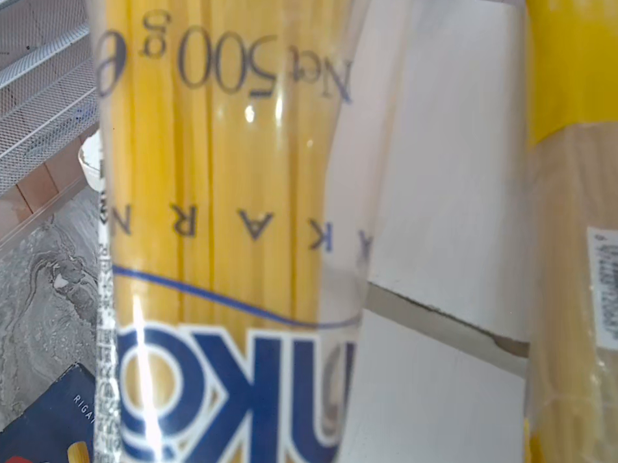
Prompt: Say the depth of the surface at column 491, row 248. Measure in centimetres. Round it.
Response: Approximately 18 cm.

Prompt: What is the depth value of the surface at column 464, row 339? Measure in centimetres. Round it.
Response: Approximately 16 cm.

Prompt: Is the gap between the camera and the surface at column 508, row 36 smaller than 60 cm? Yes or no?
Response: Yes.

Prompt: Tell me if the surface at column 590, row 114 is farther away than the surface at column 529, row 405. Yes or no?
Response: Yes.

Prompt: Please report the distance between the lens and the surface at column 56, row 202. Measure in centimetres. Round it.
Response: Approximately 63 cm.

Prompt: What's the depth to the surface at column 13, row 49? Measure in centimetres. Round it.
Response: Approximately 48 cm.

